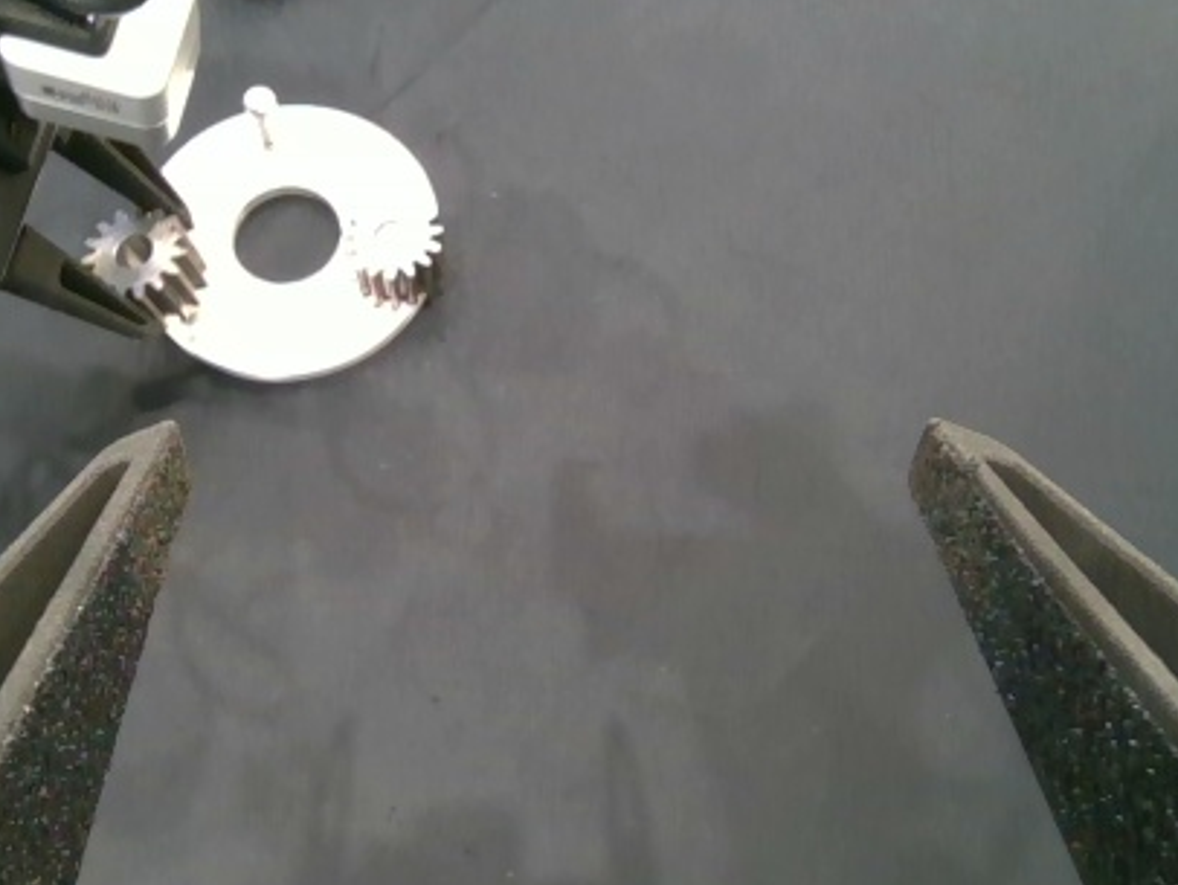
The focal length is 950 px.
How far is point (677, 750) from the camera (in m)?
0.363
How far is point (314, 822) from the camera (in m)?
0.359
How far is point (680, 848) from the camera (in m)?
0.352
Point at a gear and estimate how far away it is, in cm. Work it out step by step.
Location: (143, 259)
Endpoints: (107, 224), (195, 295)
Apparent span = sqrt((195 - 107)^2 + (295 - 224)^2) = 113 px
Real span ≈ 4.4 cm
Distance = focal length * real span / apparent span = 950 * 4.4 / 113 = 37.0 cm
